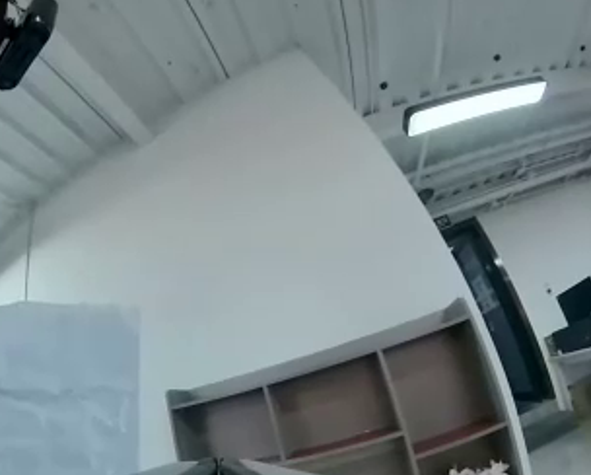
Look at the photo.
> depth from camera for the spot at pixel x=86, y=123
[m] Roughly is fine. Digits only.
1.49
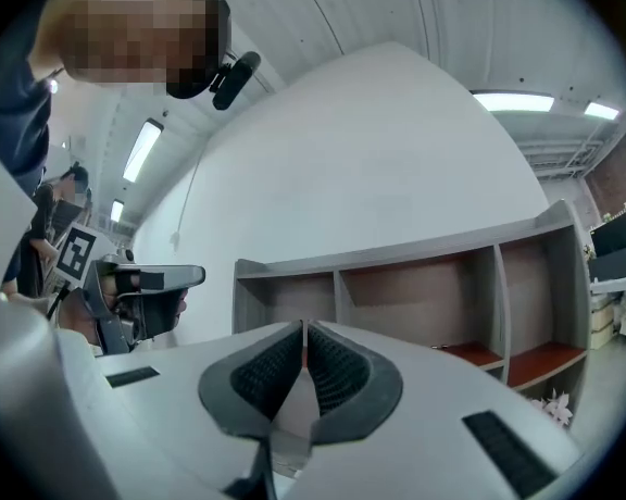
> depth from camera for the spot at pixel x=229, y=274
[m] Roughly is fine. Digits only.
0.69
